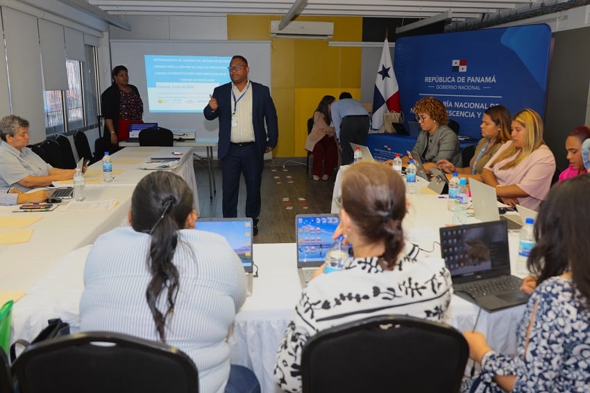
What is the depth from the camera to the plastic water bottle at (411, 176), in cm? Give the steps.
Edge pixels: (411, 159), (411, 193)
Actual span across the view ≈ 25.4 cm
Span in pixels = 193 - 159 = 34 px
Focal length ≈ 500 px
Depth = focal length * actual span / span in pixels = 500 * 25.4 / 34 = 373.5 cm
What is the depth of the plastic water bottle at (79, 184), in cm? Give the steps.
Edge pixels: (78, 168), (79, 201)
Actual span across the view ≈ 21.7 cm
Span in pixels = sqrt((79 - 78)^2 + (201 - 168)^2) = 33 px
Depth = focal length * actual span / span in pixels = 500 * 21.7 / 33 = 328.8 cm
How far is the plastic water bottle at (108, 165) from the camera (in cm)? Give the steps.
Edge pixels: (106, 151), (108, 182)
Actual span across the view ≈ 24.6 cm
Span in pixels = sqrt((108 - 106)^2 + (182 - 151)^2) = 31 px
Depth = focal length * actual span / span in pixels = 500 * 24.6 / 31 = 396.8 cm
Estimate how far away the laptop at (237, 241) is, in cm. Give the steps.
Edge pixels: (196, 221), (252, 294)
Actual span across the view ≈ 37.9 cm
Span in pixels = sqrt((252 - 196)^2 + (294 - 221)^2) = 92 px
Depth = focal length * actual span / span in pixels = 500 * 37.9 / 92 = 206.0 cm
